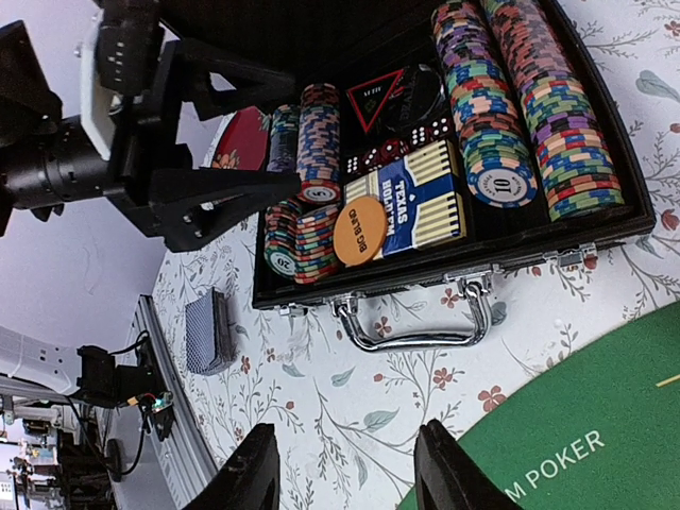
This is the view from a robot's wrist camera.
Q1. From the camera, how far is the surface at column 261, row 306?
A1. Around 29.6 cm.

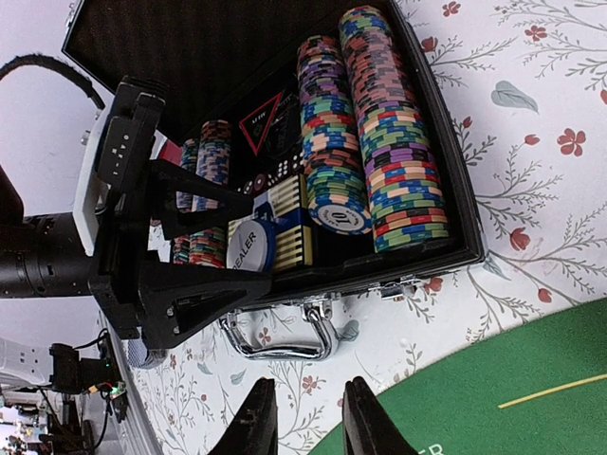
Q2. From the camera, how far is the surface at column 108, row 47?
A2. Around 27.6 cm.

